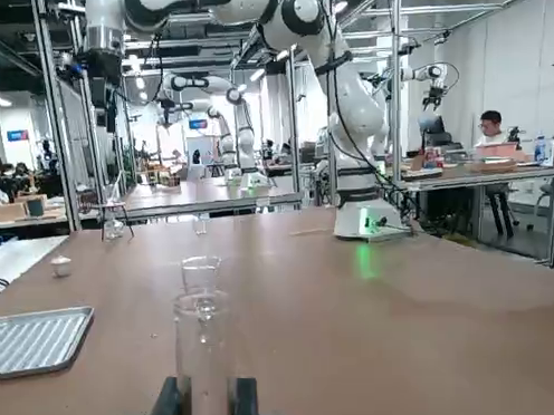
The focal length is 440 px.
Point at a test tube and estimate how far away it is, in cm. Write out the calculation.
Location: (202, 309)
Opposite edges: (183, 405), (227, 405)
Span in the image = 227 - 183 = 44 px
Physical span ≈ 1.4 cm
Depth = focal length * physical span / span in the image = 440 * 1.4 / 44 = 14.0 cm
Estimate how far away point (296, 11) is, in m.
1.00
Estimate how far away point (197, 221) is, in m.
1.89
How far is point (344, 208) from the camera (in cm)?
131.1
